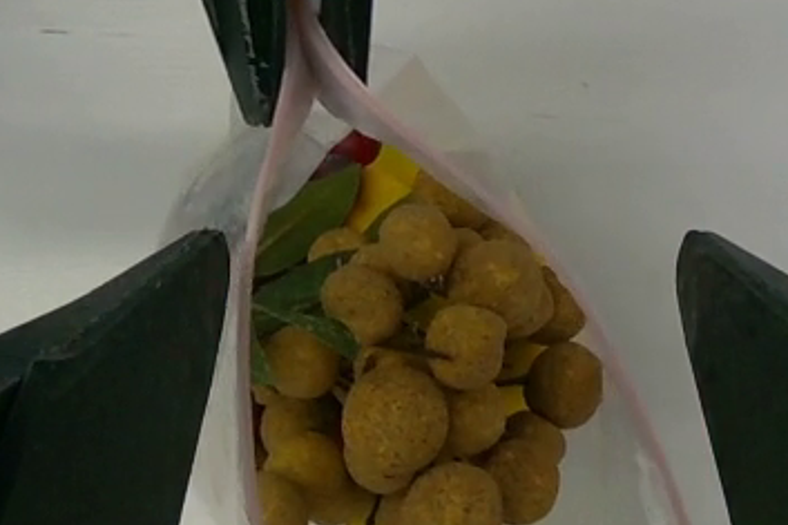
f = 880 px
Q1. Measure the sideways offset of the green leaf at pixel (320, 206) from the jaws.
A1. Left by 4.2 centimeters.

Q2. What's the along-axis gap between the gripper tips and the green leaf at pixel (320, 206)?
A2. 7.9 centimeters.

